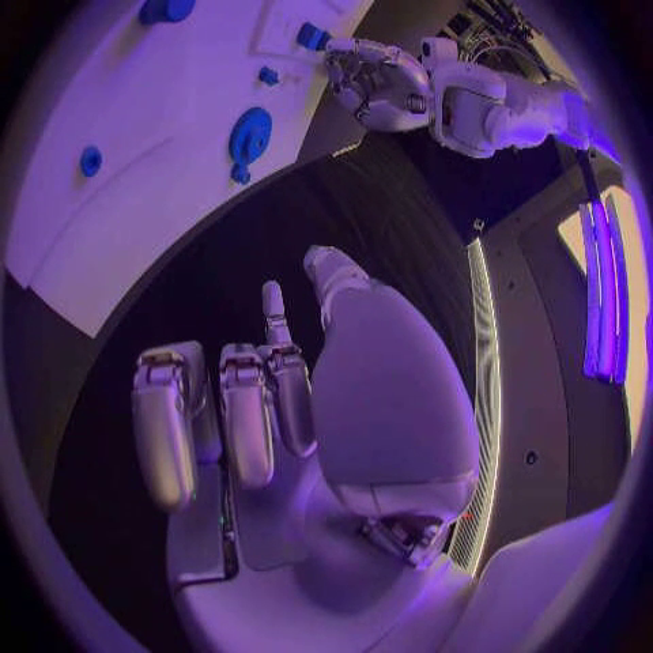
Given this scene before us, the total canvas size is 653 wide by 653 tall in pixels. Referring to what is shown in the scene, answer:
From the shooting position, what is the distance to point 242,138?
14.4 centimetres

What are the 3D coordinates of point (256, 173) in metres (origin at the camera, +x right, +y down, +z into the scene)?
(-0.097, -0.182, 0.226)

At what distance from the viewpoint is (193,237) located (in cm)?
19.9

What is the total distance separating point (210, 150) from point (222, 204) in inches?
3.25

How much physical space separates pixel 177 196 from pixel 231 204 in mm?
106

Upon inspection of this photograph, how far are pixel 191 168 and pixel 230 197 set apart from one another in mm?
93

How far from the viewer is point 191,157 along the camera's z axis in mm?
116

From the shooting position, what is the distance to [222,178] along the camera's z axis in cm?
17.4

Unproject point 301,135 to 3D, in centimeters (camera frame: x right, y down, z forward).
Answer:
(-3.4, -25.9, 24.5)

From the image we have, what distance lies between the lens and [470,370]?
142.8cm

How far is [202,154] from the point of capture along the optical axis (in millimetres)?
124

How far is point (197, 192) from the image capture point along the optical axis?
6.05 inches

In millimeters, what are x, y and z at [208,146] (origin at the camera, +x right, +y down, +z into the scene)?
(-110, -140, 124)

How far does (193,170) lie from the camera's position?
12.9cm

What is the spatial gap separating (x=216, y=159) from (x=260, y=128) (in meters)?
0.055

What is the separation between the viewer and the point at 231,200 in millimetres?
222
